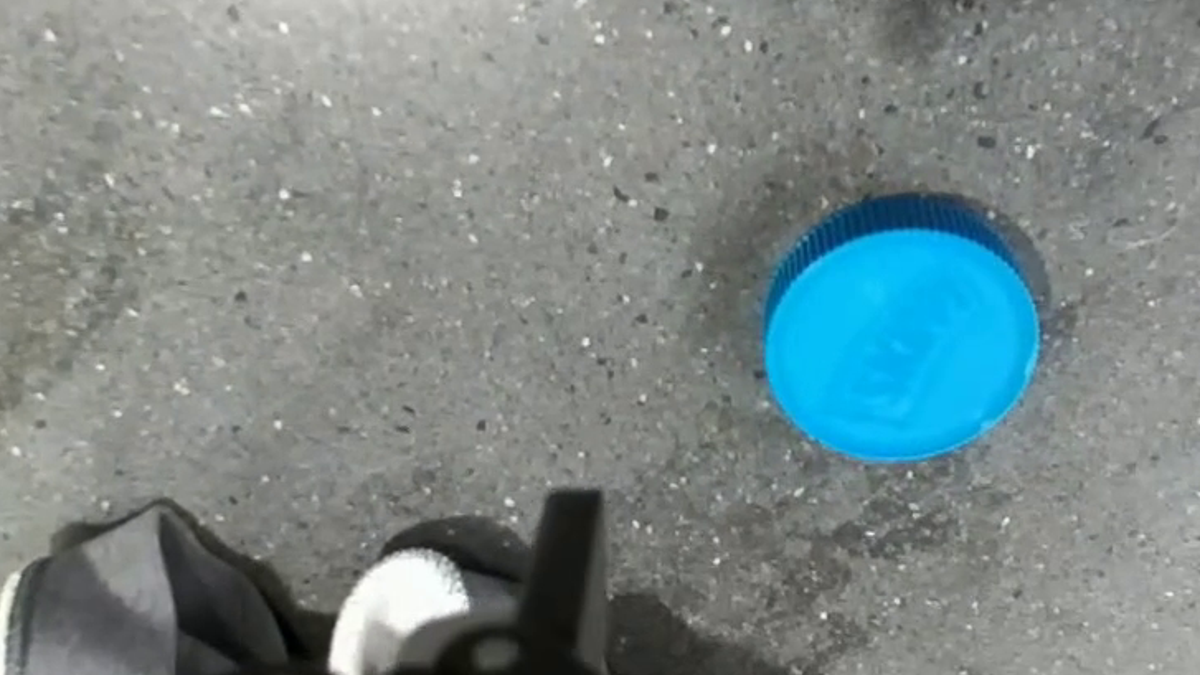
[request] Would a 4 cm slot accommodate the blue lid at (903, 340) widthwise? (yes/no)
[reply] no
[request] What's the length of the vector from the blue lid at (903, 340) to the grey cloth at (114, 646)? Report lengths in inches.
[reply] 9 in
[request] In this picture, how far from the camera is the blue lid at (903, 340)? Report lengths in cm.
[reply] 31 cm
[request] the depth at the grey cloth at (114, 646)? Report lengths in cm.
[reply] 35 cm
